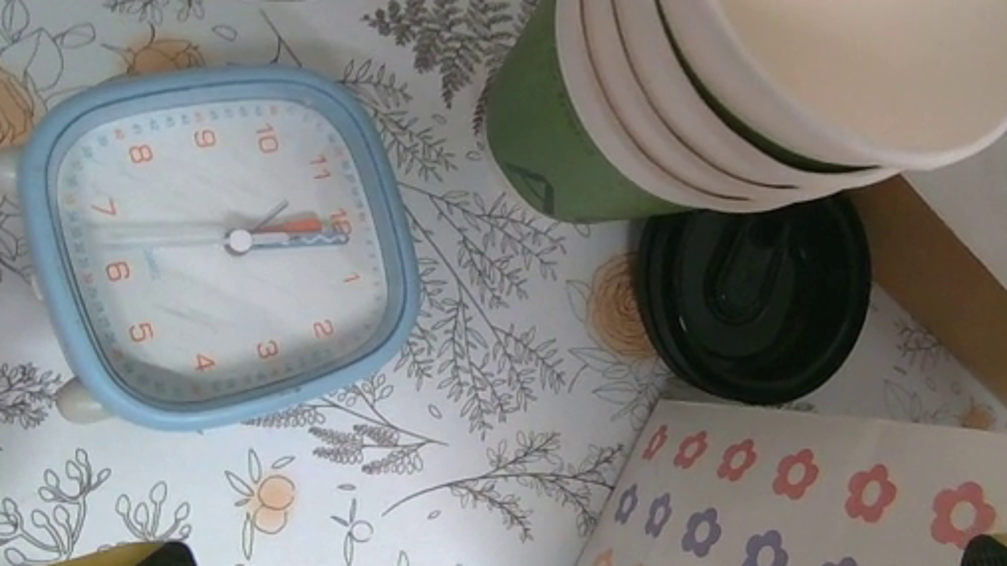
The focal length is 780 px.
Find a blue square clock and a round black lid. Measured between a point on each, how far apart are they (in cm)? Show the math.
Blue square clock: pixel (219, 235), depth: about 20.6 cm
Round black lid: pixel (751, 298), depth: about 29.1 cm
Offset in the image plane: about 16.4 cm
Depth offset = 29.1 - 20.6 = 8.5 cm
Distance = sqrt(offset in the image plane^2 + depth offset^2) = sqrt(16.4^2 + 8.5^2) = 18.5 cm
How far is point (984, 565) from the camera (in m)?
0.088
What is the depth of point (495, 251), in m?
0.271
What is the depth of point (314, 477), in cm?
24.3
